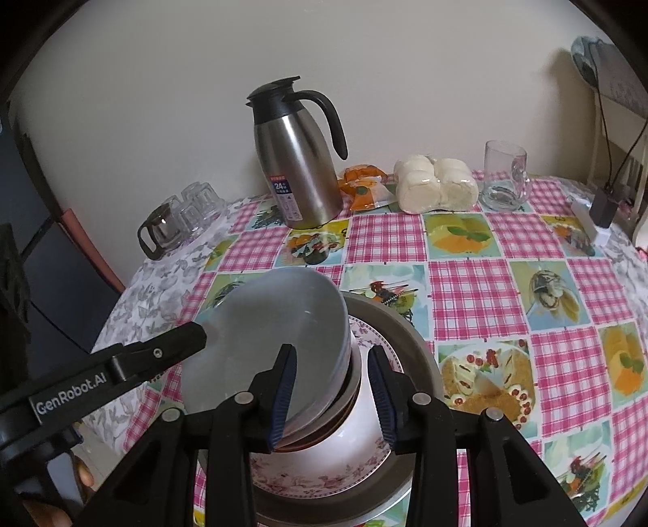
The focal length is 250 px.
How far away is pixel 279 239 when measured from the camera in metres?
0.458

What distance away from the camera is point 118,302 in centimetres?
50.8

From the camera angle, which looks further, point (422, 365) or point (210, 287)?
point (210, 287)

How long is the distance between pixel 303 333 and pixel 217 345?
5.7 cm

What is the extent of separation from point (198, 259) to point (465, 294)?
520mm

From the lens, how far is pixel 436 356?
243 mm

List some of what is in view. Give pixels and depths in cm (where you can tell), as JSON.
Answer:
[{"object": "glass mug", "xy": [504, 176]}, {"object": "metal tray", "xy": [417, 344], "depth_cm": 20.0}, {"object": "pink checked cloth", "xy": [465, 292], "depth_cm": 28.2}, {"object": "steel jug", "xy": [295, 170], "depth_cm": 37.8}, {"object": "grey plate", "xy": [275, 337], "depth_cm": 16.0}, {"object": "flowered plate", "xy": [325, 474], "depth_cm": 16.1}]

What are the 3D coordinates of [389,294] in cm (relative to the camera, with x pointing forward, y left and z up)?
(31.3, -7.9, -1.1)

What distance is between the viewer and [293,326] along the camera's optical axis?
16.0 cm

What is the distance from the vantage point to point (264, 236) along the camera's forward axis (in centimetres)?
48.1

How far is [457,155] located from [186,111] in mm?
710

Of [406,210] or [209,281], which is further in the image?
[209,281]

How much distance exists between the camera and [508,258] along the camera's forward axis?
0.956 feet

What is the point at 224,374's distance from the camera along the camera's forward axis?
136 millimetres

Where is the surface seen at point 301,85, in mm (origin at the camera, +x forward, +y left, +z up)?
(419, 60, 444)

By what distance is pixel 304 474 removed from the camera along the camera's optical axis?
16.4 cm

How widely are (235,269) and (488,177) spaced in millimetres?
492
